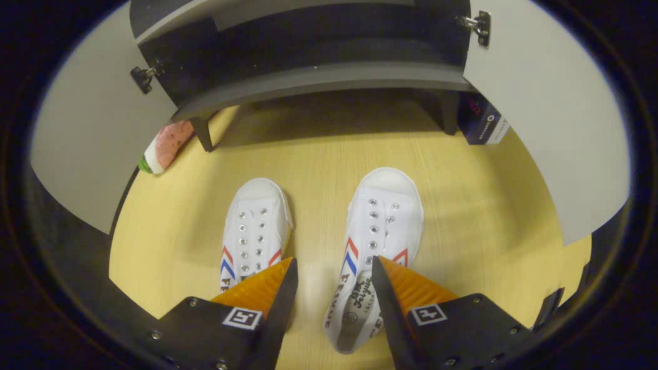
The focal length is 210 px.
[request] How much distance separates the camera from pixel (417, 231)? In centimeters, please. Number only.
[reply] 19.2
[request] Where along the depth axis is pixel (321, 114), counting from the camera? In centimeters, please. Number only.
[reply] 36.4
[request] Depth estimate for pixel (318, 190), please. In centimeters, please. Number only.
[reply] 26.7
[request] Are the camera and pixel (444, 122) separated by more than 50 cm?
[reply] Nope.
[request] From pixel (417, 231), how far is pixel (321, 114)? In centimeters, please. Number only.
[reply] 29.0
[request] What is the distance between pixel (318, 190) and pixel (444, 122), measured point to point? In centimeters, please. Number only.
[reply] 24.9
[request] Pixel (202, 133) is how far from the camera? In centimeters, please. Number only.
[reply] 30.0
